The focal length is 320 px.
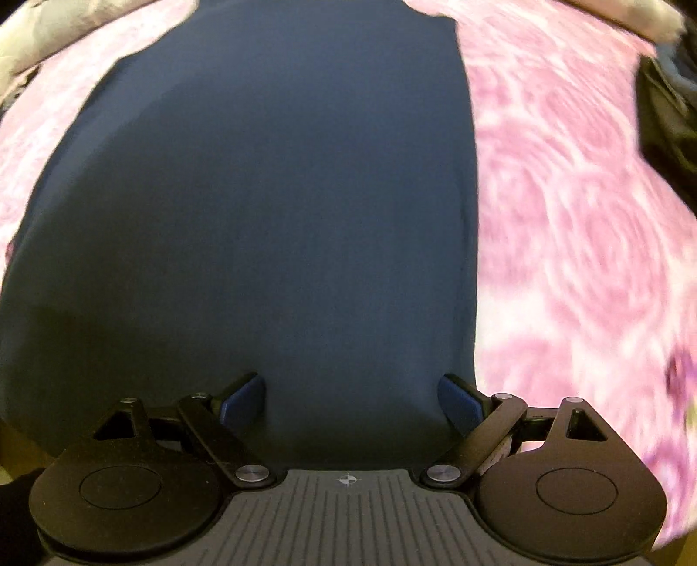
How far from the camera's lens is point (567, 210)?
0.194 m

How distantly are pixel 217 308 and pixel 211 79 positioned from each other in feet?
0.726

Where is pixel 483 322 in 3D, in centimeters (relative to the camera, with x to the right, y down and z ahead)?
(7.7, 1.2, 17.8)

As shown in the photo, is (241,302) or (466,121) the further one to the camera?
(466,121)

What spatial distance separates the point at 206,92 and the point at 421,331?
0.261 metres

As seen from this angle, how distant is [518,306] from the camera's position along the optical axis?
0.589 feet

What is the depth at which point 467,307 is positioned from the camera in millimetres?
178

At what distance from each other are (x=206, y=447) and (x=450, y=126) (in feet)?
0.793

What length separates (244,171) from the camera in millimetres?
194

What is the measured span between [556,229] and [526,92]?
0.147 metres

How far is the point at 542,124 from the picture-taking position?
212 millimetres

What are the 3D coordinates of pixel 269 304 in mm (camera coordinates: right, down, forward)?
(-43, 2, 169)

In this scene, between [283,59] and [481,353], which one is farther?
[283,59]

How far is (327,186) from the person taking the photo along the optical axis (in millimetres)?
191

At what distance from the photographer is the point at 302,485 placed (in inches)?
2.21

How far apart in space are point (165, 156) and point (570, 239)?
0.306m

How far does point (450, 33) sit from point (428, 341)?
31.8cm

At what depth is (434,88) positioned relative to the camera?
0.712 feet

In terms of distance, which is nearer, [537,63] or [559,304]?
[559,304]

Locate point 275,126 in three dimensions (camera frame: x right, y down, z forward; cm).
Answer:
(-5.5, -12.5, 20.4)

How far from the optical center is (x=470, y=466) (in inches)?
2.38
